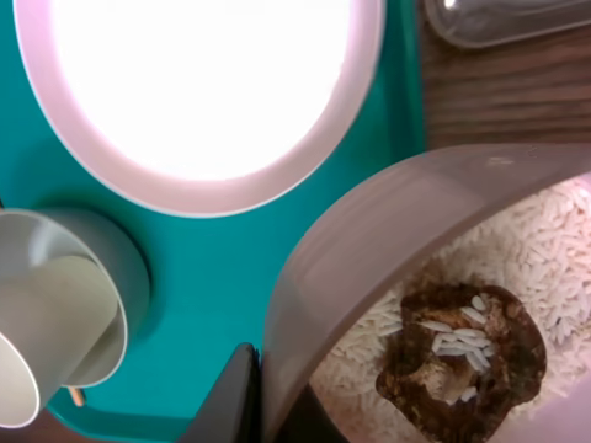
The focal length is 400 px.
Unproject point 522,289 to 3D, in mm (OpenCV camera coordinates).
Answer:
(66, 20, 123)

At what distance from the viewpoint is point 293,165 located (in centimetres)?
20.0

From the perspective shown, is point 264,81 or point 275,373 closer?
point 275,373

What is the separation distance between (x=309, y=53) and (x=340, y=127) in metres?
0.039

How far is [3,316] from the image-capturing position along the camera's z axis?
19.2 centimetres

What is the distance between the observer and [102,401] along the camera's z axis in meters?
0.325

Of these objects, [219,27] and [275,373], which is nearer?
[275,373]

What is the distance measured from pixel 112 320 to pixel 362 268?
0.801 feet

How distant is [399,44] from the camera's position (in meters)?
0.181

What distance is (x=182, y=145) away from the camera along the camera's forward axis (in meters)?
0.220

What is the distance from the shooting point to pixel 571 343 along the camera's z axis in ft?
0.396

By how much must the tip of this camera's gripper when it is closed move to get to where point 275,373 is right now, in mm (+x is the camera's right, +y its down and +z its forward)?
(5, -7, -22)

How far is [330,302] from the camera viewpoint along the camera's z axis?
6.9 centimetres

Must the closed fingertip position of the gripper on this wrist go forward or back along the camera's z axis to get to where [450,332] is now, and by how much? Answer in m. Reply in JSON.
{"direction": "forward", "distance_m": 0.026}

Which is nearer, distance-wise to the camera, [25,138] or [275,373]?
[275,373]

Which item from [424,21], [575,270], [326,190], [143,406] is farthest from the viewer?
[143,406]

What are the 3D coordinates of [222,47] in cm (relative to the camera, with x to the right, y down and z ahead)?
(-3.7, -8.7, 19.6)

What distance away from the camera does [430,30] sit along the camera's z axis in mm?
182

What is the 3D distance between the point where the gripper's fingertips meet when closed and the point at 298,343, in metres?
0.029

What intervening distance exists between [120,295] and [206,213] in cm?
7.7

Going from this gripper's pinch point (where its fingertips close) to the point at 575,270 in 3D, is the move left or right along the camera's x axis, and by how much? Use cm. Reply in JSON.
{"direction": "right", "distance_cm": 8.6}

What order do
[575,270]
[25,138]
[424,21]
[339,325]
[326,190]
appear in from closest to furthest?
[339,325] < [575,270] < [424,21] < [326,190] < [25,138]

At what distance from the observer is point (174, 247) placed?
0.835ft

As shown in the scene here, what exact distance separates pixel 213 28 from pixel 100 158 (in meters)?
0.098

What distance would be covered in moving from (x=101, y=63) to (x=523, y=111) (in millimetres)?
215

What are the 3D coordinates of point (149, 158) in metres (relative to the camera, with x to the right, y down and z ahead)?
(-0.085, -0.037, 0.225)

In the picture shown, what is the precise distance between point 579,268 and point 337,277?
0.272 ft
